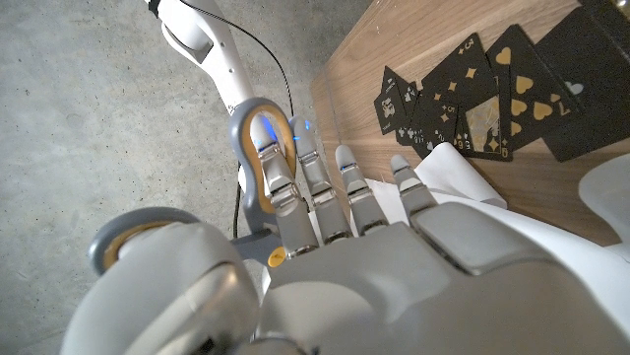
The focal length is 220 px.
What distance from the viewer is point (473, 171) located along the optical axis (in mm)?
263

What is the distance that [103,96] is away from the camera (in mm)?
746

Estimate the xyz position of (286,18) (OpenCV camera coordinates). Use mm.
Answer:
(-88, -565, 822)

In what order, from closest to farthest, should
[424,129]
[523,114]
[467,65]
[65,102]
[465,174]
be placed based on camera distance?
[523,114], [467,65], [465,174], [424,129], [65,102]

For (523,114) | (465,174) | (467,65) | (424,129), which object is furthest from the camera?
(424,129)

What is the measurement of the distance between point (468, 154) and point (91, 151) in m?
1.076

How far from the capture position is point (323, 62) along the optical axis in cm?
87.2

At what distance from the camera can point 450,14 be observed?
0.795 ft

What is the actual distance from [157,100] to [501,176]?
0.957 m

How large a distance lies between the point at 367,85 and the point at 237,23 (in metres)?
0.619

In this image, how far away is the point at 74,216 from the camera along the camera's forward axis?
30.68 inches

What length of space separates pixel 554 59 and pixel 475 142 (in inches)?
3.69

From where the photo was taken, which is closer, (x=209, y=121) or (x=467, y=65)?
(x=467, y=65)

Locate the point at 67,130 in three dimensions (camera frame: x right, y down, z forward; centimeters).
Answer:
(-81.9, -16.1, 74.1)

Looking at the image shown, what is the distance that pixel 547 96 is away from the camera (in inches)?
7.13

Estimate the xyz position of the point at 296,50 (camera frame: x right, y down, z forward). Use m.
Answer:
(-0.052, -0.466, 0.845)

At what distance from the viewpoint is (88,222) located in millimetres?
790

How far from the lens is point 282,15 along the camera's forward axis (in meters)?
0.817

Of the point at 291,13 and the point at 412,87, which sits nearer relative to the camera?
the point at 412,87

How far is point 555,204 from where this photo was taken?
19.7cm

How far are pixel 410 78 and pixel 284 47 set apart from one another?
654 mm

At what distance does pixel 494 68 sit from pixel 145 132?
3.147 feet

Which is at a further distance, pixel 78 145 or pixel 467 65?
pixel 78 145
